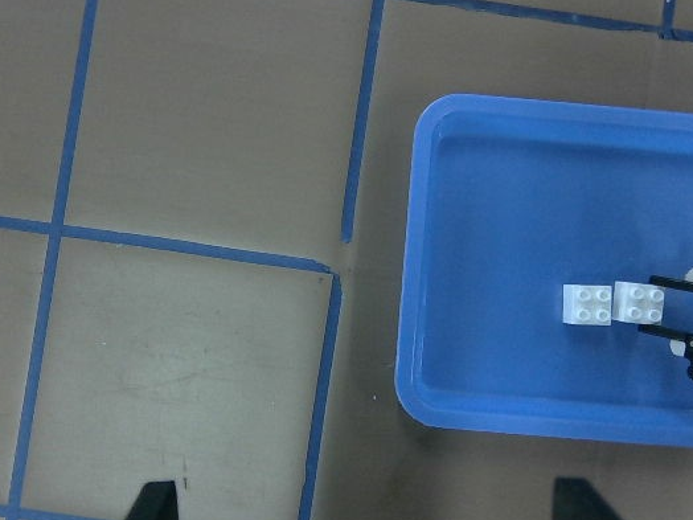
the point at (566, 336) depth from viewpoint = 525 millimetres.
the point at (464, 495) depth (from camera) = 518 millimetres.
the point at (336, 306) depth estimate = 517 millimetres.
